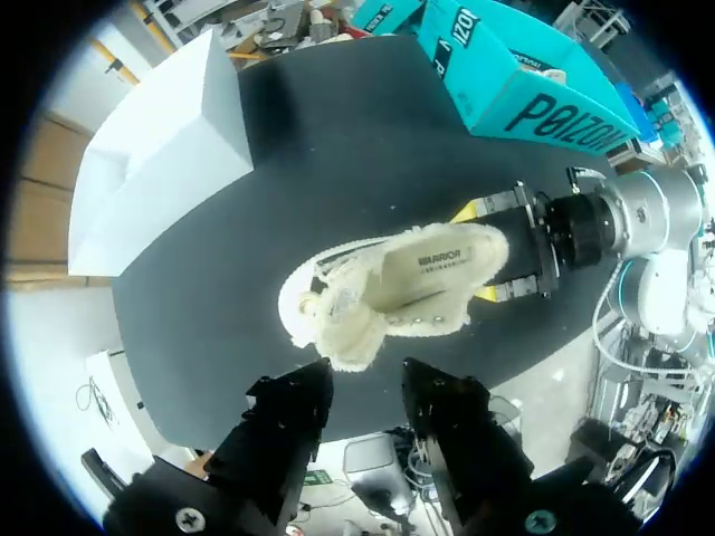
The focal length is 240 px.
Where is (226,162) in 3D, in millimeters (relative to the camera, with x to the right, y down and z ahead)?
(-180, -144, 228)

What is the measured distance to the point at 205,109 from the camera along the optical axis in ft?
0.466

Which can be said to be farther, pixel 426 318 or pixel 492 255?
pixel 492 255

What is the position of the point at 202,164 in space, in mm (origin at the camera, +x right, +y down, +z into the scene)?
(-200, -135, 205)

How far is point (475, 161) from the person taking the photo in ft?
0.938

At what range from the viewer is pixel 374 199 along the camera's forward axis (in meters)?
0.281

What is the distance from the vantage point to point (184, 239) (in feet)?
0.885

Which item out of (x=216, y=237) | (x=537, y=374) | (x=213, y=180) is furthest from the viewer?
(x=537, y=374)

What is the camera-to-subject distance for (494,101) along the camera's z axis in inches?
7.91

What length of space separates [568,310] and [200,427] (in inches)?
25.80

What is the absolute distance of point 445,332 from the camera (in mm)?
183

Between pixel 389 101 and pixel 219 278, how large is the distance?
356 mm

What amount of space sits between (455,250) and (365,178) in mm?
143

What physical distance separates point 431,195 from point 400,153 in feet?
0.238

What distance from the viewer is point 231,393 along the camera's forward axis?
0.269 metres

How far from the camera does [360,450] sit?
83.3 centimetres

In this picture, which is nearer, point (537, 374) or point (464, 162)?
point (464, 162)
